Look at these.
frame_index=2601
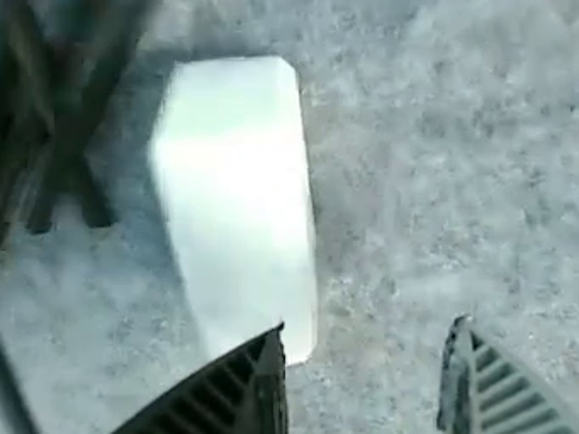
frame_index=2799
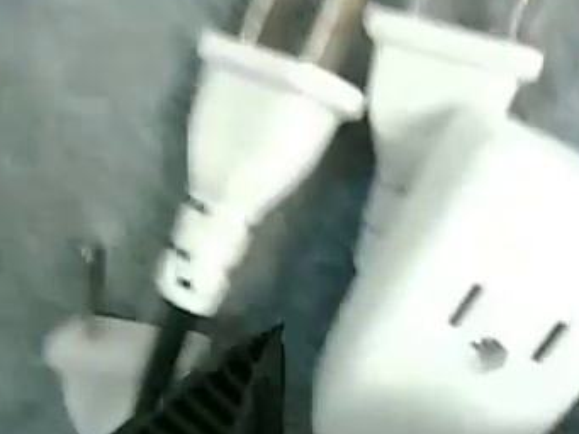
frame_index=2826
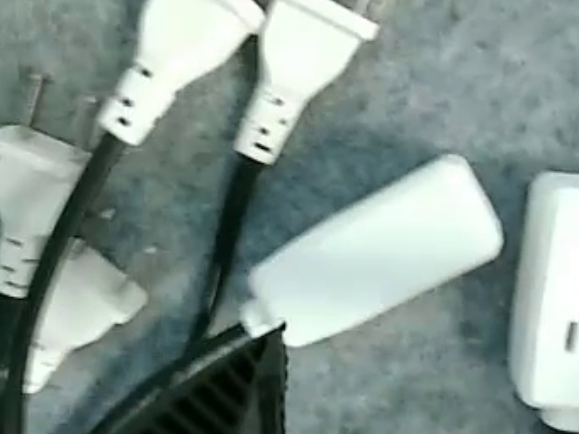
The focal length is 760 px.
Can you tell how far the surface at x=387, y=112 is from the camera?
0.175 m.
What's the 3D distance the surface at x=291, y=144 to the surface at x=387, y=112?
0.024 m.
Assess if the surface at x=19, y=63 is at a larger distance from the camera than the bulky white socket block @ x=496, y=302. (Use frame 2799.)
Yes.
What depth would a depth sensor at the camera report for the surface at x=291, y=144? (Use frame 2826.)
0.180 m.
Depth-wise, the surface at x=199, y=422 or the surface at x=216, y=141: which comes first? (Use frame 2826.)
The surface at x=199, y=422.
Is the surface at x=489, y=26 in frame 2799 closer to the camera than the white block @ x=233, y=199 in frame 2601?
Yes.
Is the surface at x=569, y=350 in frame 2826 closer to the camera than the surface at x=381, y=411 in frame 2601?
Yes.
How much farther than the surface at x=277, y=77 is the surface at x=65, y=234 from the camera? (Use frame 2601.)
0.028 m.
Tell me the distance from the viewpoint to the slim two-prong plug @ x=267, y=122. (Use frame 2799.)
0.111 m.
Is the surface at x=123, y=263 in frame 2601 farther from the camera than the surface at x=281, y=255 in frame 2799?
Yes.
